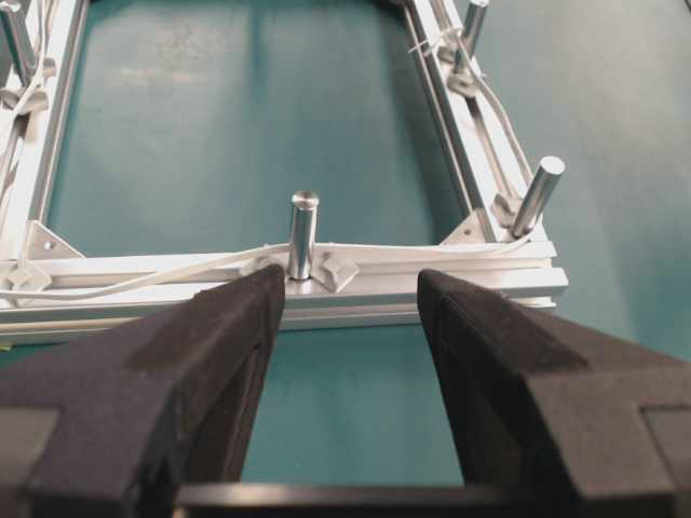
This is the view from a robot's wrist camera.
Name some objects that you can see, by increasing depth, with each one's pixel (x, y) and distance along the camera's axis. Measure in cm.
1. metal cylindrical peg: [305, 204]; 30.4 cm
2. metal cylindrical peg: [550, 171]; 33.4 cm
3. white cable: [484, 250]; 36.3 cm
4. white cable: [37, 79]; 41.3 cm
5. silver aluminum frame: [484, 165]; 41.7 cm
6. white cable: [506, 125]; 43.6 cm
7. metal cylindrical peg: [473, 30]; 44.0 cm

